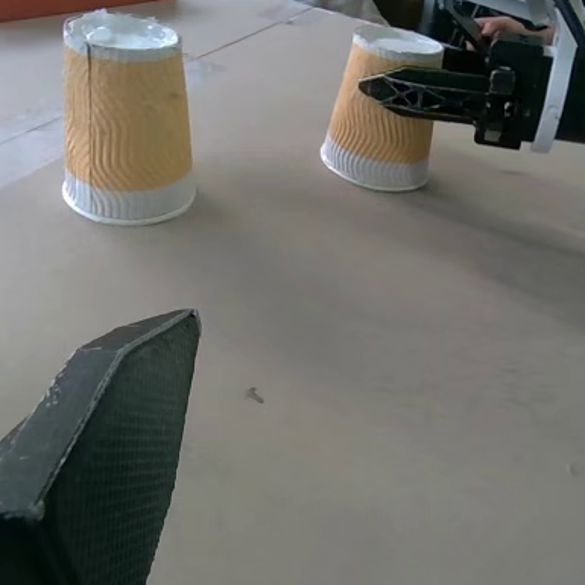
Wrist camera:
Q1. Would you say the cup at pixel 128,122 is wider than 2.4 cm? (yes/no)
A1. yes

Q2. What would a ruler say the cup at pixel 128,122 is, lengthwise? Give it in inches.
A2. 3.9 in

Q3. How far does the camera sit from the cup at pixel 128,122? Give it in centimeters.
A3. 28.3 cm

